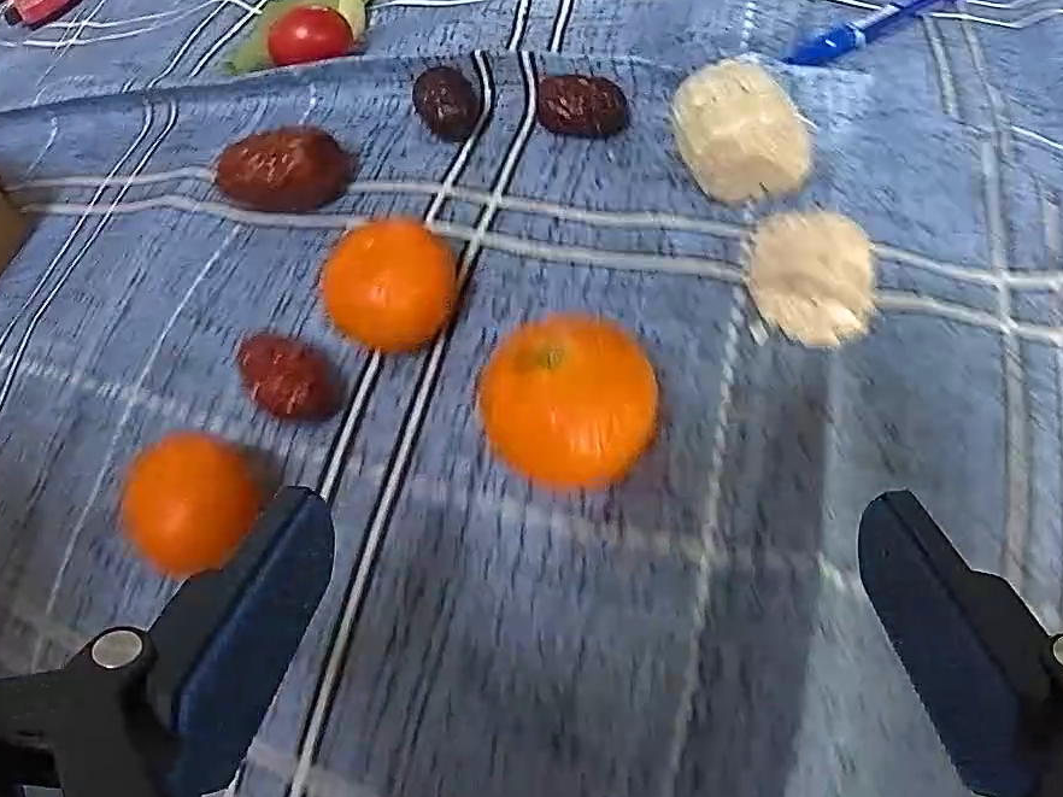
how wide would u say the tangerine at (568, 392) is
0.036 m

Quick one: depth of the tangerine at (568, 392)?
0.140 m

How long would a straight line from the blue cloth at (594, 756) to the tangerine at (568, 392) be?
0.071 m

The blue cloth at (594, 756) is how far from the camera?
0.118 m

